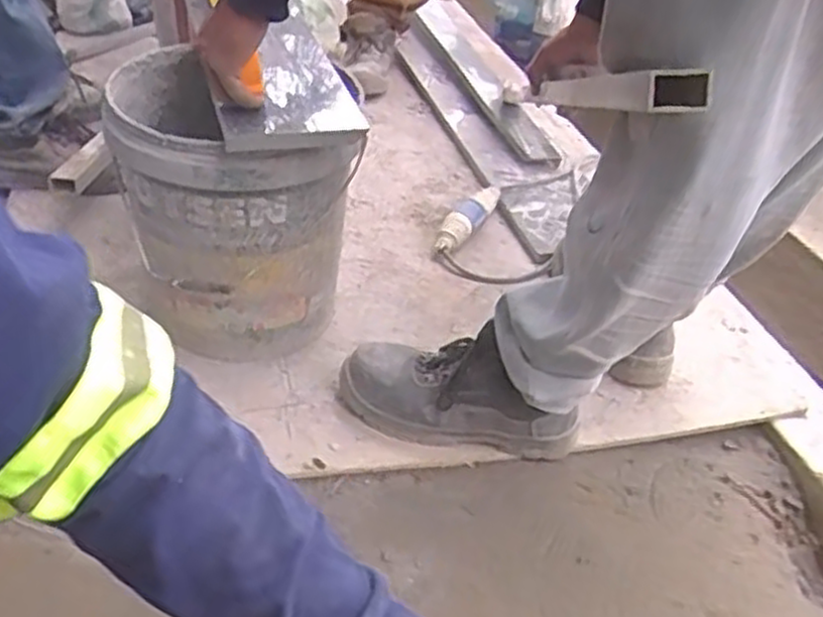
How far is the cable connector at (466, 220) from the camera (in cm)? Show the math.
Edges: (433, 252), (498, 187)
Physical size ≈ 15.3 cm
Size in pixels = √((498 - 433)² + (252 - 187)²) = 92 px
Focal length ≈ 800 px
Distance from the camera = focal length × physical size / size in pixels = 800 × 15.3 / 92 = 133.0 cm
